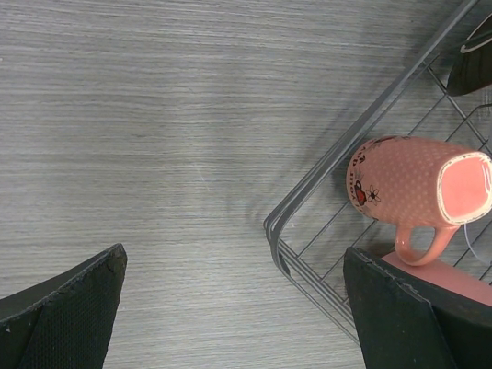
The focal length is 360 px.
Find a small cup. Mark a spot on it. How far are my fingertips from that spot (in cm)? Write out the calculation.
Where the fingertips would meet: at (238, 252), depth ~ 14.9 cm
Small cup: at (407, 182), depth ~ 22.7 cm
Ahead = object depth - fingertip depth = 22.7 - 14.9 = 7.8 cm
Right of the fingertips ~ 10.6 cm
Down from the fingertips ~ -3.4 cm
Distance = sqrt(ahead**2 + right**2 + down**2) = sqrt(7.8**2 + 10.6**2 + (-3.4)**2) = 13.6 cm
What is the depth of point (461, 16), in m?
0.319
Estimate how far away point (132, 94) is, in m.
0.279
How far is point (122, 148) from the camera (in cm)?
28.2
